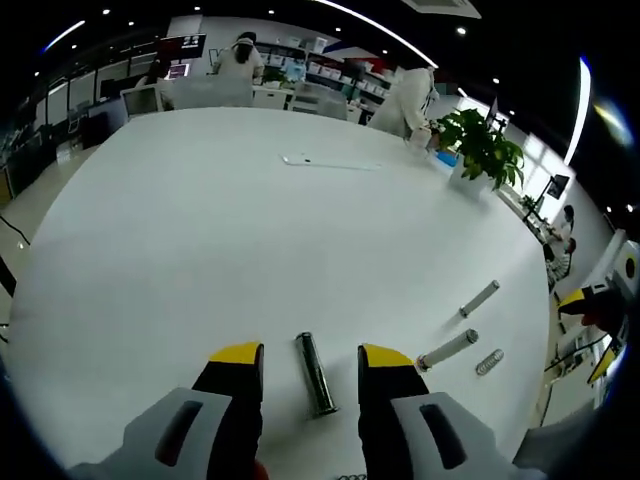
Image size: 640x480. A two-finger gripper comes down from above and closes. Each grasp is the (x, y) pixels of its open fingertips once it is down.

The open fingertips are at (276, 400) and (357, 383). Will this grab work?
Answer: Yes

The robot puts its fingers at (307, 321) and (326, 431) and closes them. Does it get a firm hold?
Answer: Yes

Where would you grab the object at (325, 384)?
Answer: [[291, 380], [335, 369]]

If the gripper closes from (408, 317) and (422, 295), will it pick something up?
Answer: No

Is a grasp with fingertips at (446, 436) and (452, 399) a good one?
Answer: No

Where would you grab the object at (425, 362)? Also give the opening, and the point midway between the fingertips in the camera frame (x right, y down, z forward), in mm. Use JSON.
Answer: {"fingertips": [[439, 366], [450, 337]], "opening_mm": 32, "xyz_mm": [102, 80, 129]}

